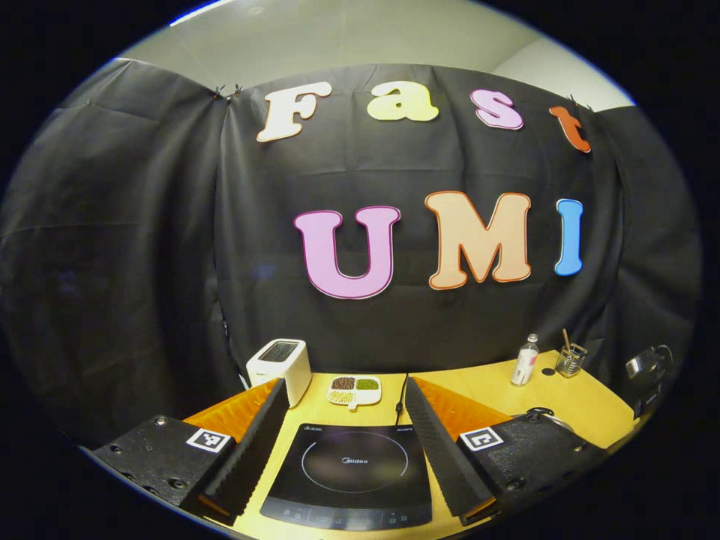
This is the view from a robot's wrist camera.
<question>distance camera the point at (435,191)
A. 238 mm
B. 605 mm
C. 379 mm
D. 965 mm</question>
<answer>B.</answer>
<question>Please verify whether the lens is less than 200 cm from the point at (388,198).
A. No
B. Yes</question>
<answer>B.</answer>
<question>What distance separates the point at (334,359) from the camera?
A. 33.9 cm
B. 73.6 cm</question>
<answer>B.</answer>
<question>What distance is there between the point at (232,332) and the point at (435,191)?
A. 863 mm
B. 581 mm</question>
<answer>A.</answer>
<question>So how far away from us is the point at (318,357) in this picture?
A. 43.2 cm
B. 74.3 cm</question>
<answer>B.</answer>
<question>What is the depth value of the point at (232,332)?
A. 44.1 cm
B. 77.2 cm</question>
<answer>B.</answer>
